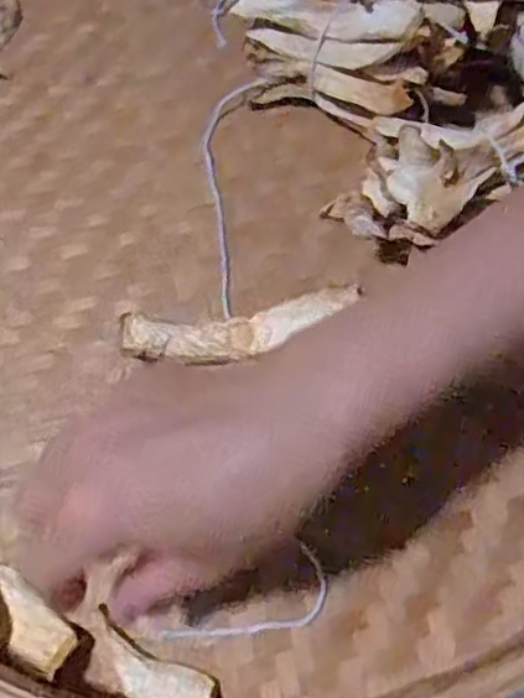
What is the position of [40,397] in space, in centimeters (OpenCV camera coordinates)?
(-11.7, 2.3, 40.0)

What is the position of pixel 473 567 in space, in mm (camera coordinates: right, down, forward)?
(100, 99, 358)

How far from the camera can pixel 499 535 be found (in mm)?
363

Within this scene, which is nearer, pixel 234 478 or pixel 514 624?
pixel 234 478

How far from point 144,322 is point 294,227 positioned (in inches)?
4.03

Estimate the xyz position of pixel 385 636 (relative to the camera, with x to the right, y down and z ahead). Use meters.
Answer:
(0.056, 0.125, 0.349)

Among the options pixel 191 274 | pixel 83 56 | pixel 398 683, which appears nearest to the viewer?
pixel 398 683

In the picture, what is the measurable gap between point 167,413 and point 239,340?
0.129m

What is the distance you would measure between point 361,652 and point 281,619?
0.037 metres

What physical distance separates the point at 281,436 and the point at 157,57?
33.7cm

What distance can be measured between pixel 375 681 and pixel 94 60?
1.353ft

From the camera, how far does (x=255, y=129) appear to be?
44.8 cm

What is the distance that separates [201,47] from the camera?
0.488 metres

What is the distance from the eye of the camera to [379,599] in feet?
1.165

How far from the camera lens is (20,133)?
18.47 inches

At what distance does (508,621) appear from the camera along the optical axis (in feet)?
1.144

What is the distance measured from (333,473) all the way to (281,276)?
16.4 centimetres

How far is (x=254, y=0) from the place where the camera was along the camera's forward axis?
1.360 ft

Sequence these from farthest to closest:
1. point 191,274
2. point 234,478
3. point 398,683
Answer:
1. point 191,274
2. point 398,683
3. point 234,478

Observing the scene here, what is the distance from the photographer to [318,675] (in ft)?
1.130

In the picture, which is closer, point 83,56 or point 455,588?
point 455,588

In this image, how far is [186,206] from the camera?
43.0 centimetres
